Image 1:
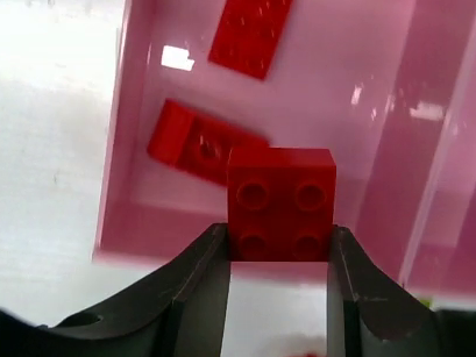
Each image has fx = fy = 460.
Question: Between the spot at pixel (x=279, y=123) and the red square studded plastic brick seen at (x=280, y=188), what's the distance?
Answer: 0.137 meters

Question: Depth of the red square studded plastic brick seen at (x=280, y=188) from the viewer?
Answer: 0.135 meters

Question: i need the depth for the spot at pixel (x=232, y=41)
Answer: 0.236 meters

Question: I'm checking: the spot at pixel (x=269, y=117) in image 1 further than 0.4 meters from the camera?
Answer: no

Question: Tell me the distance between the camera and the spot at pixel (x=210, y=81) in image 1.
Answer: 0.259 meters

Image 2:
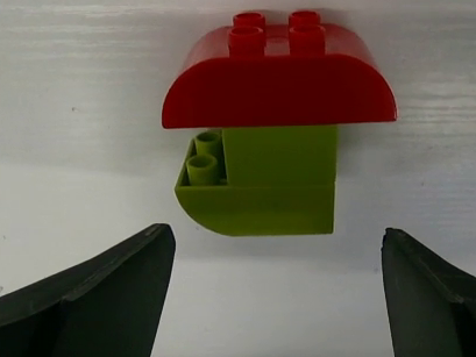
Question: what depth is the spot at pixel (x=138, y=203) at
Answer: 0.179 meters

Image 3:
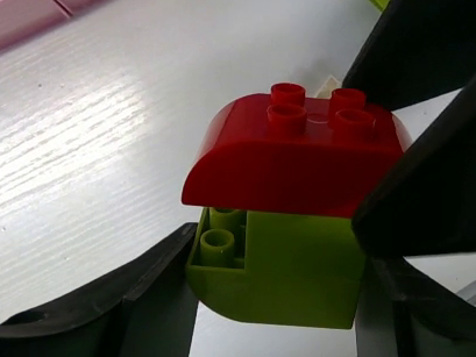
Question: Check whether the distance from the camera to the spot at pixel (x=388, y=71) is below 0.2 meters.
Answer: yes

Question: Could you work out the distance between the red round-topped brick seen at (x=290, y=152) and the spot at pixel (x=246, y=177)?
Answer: 0.012 meters

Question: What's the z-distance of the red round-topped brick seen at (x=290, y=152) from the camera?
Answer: 0.102 meters

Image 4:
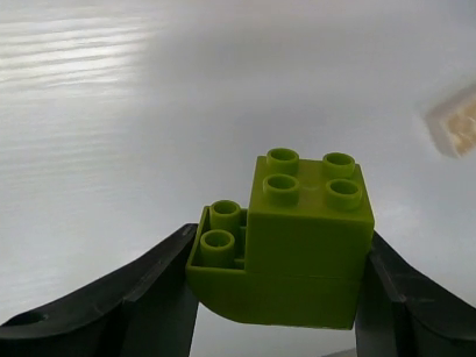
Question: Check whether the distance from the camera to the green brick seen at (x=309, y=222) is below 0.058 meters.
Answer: no

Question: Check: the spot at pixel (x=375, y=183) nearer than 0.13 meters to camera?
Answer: no

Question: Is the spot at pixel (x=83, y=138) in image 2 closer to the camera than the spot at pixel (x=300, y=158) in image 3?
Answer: no

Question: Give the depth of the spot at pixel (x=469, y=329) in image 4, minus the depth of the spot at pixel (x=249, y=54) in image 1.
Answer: -0.177 meters

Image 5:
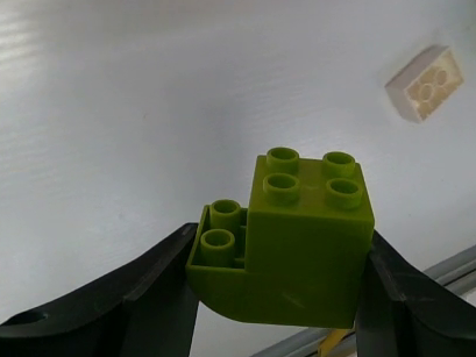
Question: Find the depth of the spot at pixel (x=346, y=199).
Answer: 0.113 meters

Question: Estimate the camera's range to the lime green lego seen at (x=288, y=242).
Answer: 0.116 meters

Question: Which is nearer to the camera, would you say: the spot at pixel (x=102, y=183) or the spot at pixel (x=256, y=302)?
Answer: the spot at pixel (x=256, y=302)

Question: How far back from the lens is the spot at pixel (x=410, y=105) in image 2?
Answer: 0.149 meters

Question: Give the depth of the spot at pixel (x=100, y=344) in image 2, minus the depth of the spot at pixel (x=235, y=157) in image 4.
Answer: -0.186 meters

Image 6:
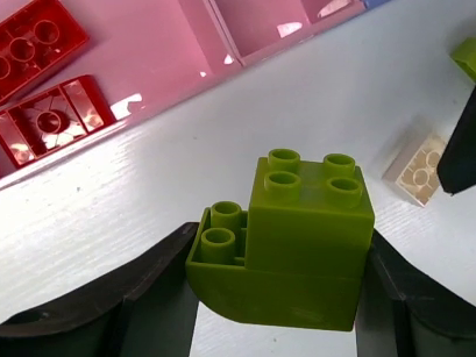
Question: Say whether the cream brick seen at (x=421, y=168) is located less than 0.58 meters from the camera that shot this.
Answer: yes

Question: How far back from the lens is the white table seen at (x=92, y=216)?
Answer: 0.300 meters

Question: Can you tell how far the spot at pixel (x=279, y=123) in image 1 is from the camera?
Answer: 0.267 meters

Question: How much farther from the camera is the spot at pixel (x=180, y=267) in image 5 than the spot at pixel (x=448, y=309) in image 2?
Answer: 0.046 meters

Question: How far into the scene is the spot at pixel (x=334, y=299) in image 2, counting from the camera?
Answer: 0.201 meters

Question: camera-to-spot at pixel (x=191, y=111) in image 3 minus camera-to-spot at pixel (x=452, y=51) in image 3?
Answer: 0.166 meters

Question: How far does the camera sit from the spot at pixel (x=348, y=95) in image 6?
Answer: 0.318 meters

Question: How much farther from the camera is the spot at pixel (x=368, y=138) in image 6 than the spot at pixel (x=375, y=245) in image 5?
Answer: 0.204 meters

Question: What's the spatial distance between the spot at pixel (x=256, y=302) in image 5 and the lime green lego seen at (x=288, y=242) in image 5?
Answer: 0.022 meters

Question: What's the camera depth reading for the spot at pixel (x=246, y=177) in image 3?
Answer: 0.107 meters

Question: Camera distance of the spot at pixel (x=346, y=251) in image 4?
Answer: 0.115 meters

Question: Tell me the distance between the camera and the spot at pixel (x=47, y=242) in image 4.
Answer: 0.282 meters

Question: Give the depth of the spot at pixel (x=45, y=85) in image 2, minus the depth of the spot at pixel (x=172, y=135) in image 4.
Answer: -0.123 meters

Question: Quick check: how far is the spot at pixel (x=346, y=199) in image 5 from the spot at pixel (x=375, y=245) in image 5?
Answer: 0.017 meters

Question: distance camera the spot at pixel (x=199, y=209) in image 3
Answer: 0.289 meters

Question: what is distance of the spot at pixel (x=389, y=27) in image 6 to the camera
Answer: 0.317 meters

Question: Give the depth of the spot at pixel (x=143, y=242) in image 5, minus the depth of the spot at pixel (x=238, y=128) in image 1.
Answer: 0.044 meters

